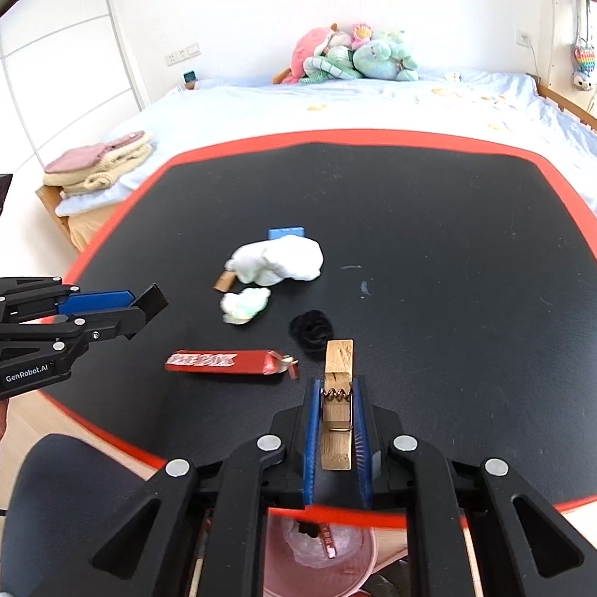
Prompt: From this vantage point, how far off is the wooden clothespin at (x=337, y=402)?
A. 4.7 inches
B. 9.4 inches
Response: A.

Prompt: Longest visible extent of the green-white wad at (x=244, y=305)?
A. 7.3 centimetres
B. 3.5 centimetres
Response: B.

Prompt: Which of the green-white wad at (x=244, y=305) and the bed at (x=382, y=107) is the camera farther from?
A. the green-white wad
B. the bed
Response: B.

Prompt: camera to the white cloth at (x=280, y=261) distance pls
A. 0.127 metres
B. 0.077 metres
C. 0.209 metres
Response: C.

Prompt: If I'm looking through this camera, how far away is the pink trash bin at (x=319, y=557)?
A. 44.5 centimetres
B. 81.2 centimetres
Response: A.

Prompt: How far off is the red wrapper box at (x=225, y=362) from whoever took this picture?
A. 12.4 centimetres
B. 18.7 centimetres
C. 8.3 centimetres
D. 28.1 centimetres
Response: B.

